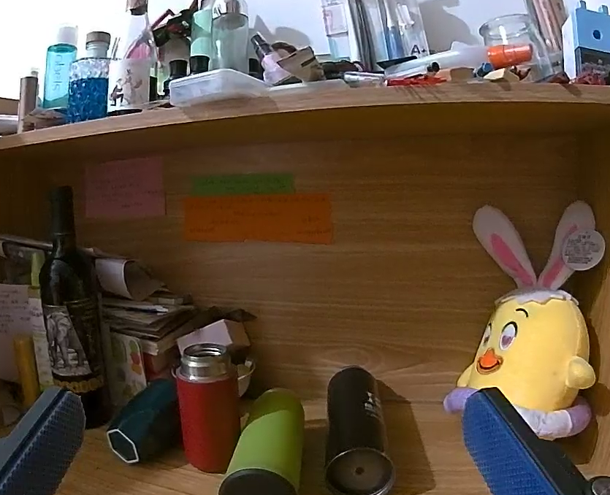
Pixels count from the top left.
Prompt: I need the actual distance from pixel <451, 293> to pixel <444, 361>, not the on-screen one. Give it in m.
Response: 0.093

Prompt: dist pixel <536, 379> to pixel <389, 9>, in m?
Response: 0.446

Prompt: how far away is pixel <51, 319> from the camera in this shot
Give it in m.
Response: 0.461

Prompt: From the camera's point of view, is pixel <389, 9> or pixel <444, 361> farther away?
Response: pixel <444, 361>

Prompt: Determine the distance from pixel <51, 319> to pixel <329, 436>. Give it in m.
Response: 0.341

